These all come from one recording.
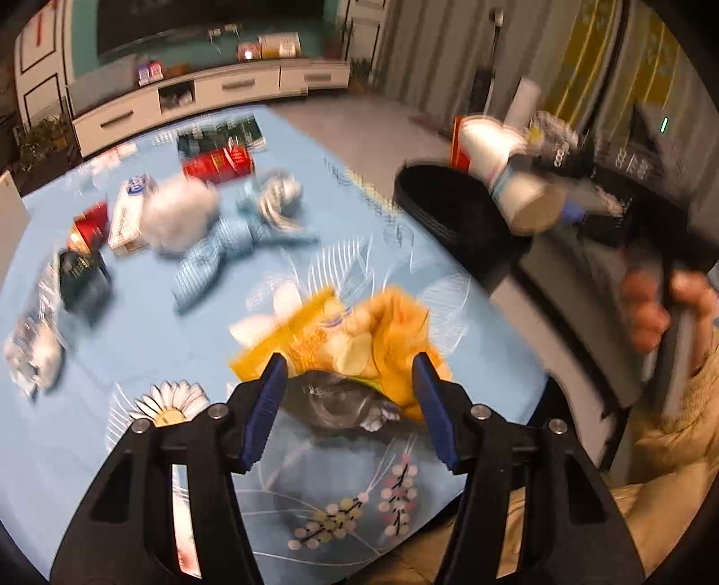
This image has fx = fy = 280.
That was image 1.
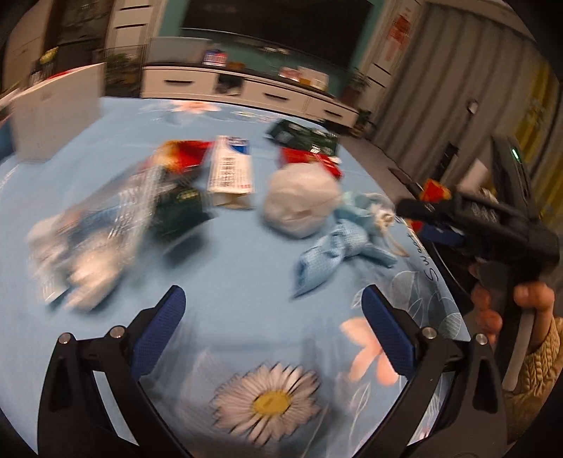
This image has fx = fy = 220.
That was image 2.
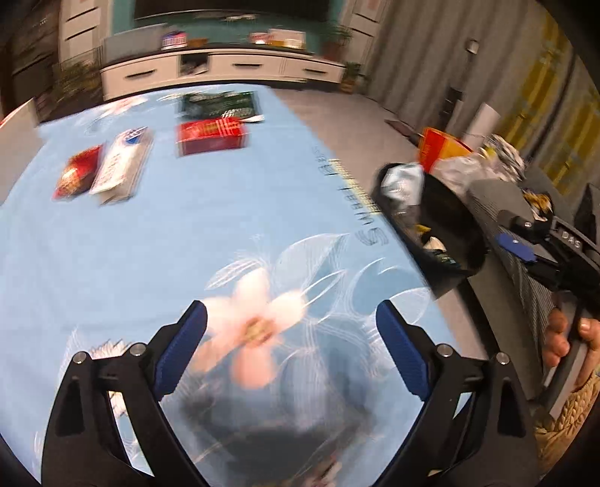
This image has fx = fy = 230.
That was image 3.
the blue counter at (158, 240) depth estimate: 18.4 centimeters.
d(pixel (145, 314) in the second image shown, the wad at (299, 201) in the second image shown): 14.7 centimeters.
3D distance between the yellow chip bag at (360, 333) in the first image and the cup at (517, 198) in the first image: 14.1 centimeters.
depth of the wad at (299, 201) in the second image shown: 18.6 centimeters.
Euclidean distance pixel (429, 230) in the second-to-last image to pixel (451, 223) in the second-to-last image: 9.6 centimeters.
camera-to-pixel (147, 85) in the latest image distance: 115.9 centimeters.
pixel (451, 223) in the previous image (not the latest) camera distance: 11.9 centimeters.
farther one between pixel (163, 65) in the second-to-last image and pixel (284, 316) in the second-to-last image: Pixel (163, 65) in the second-to-last image.
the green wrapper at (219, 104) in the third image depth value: 31.0 centimeters.
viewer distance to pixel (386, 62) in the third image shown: 177.9 centimeters.
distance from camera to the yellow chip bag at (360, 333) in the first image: 14.7 centimeters.
